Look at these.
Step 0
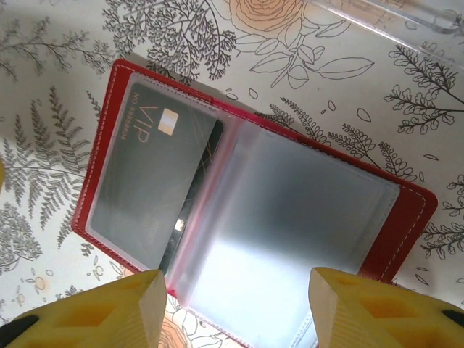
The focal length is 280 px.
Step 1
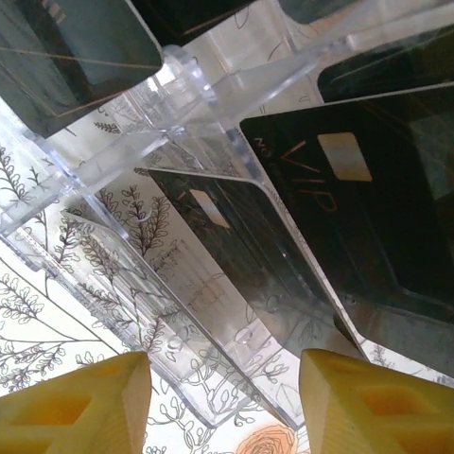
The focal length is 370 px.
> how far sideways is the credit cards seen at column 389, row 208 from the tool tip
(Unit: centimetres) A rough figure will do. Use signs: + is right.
+3
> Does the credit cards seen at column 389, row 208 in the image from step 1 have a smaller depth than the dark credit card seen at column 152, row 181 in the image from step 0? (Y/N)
Y
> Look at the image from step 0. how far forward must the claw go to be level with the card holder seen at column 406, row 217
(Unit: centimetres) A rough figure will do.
2
